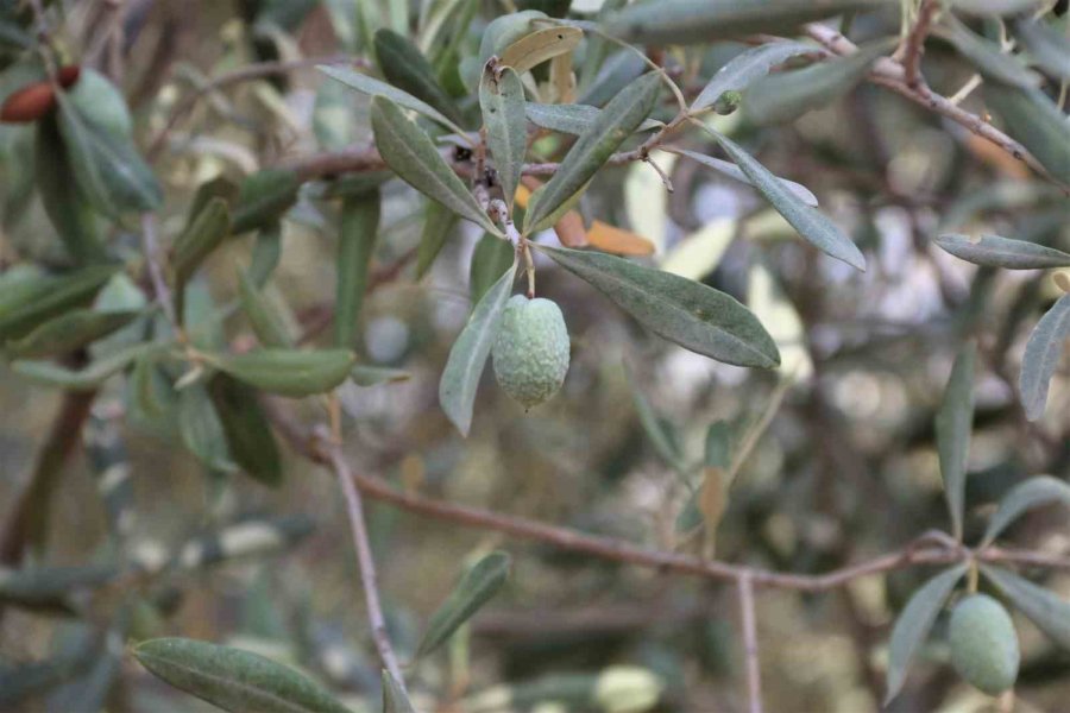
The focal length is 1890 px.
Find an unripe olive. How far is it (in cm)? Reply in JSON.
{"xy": [530, 349], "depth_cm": 35.5}
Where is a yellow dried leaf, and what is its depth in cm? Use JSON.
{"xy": [540, 48], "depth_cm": 38.5}
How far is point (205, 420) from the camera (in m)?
0.508
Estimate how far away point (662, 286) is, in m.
0.375
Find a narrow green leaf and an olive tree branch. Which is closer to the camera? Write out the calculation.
Narrow green leaf: at (675, 308), depth ≈ 37.4 cm
Olive tree branch: at (365, 562), depth ≈ 45.6 cm
Comparison: 37.4 < 45.6
Closer: narrow green leaf
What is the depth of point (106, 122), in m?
0.497
